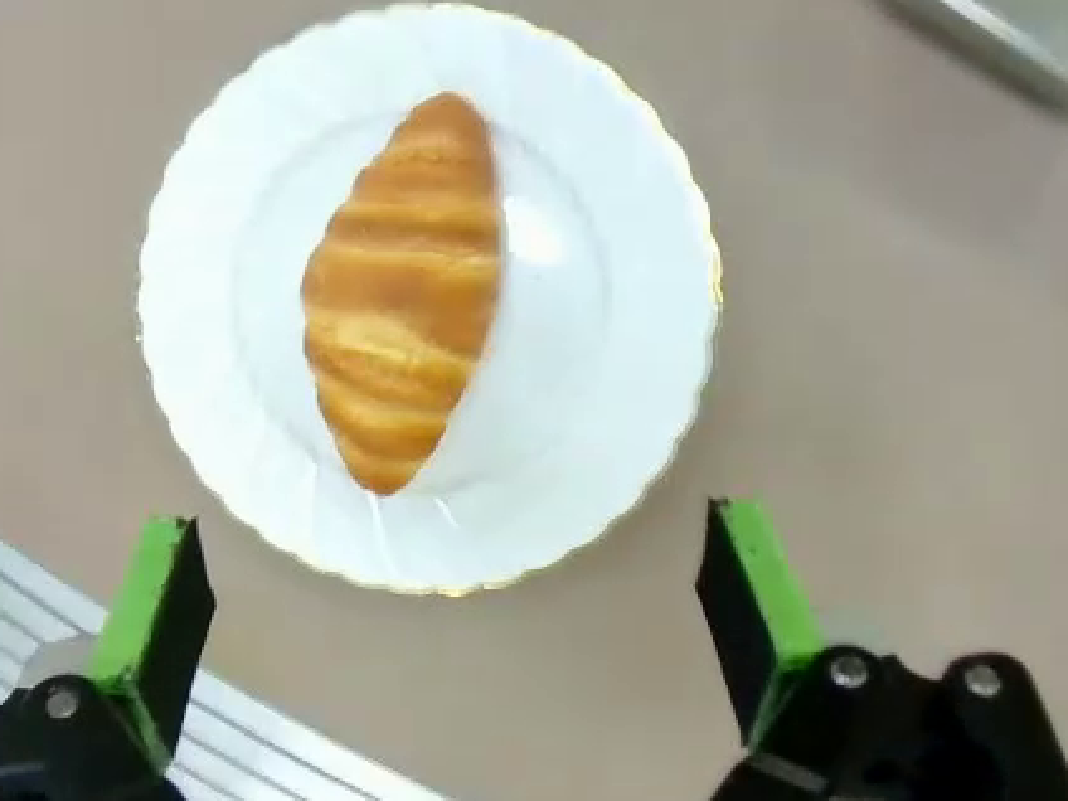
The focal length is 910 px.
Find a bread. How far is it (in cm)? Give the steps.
Pixel: (406, 290)
Endpoints: (333, 433), (487, 125)
Span in the image = √((487 - 333)² + (433 - 125)²) = 344 px
True span ≈ 12.5 cm
Distance from the camera = focal length × true span / span in the image = 910 × 12.5 / 344 = 33.1 cm
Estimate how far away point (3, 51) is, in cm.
38.1
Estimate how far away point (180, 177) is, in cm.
35.2
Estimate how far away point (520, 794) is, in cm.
36.1
